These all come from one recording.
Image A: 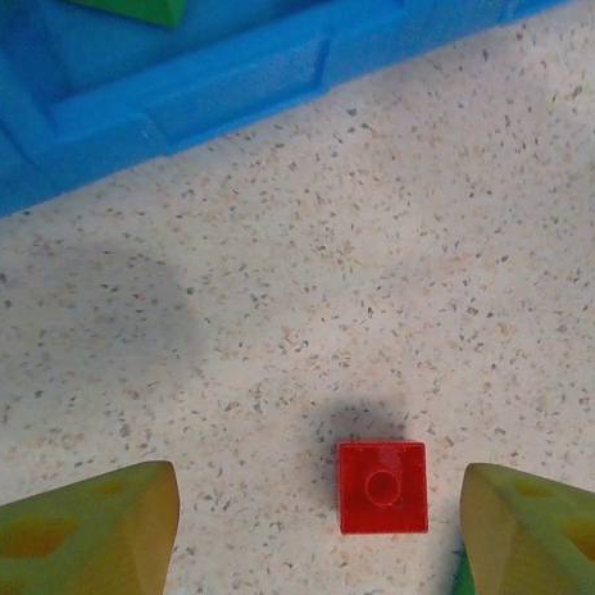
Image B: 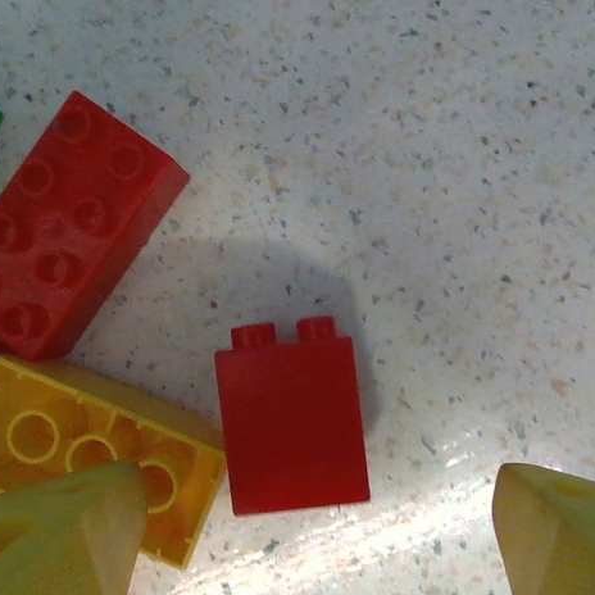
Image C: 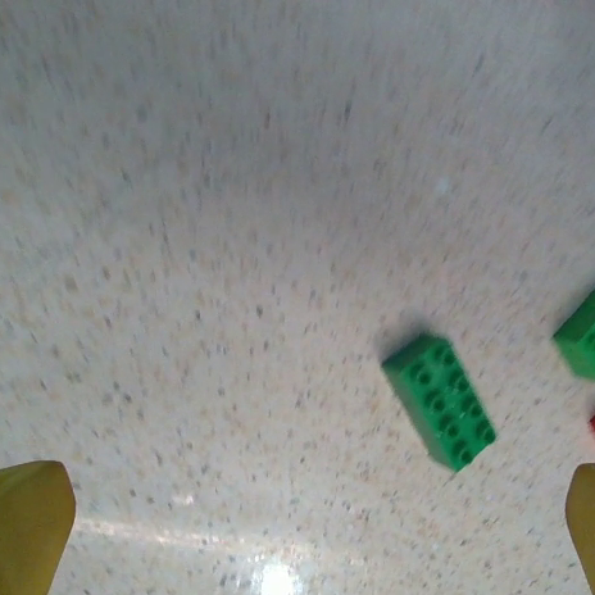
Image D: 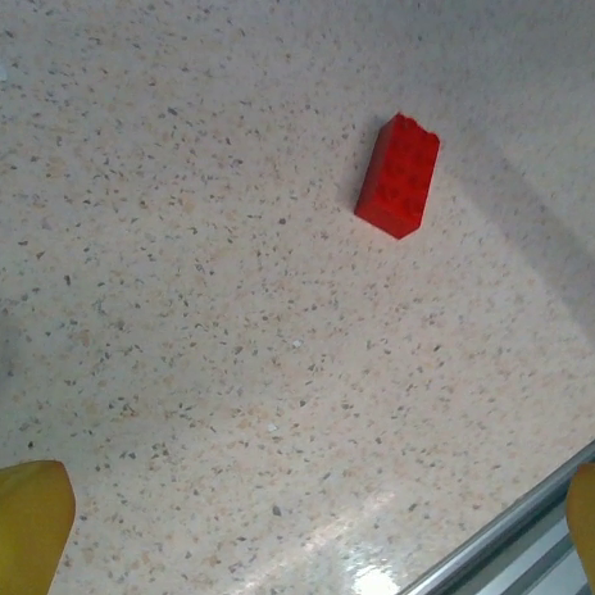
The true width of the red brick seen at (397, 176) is 3.6 centimeters.
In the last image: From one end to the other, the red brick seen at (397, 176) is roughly 6.7 centimeters.
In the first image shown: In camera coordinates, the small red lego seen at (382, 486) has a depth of 18.1 centimeters.
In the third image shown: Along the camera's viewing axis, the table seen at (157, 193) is 20.9 centimeters out.
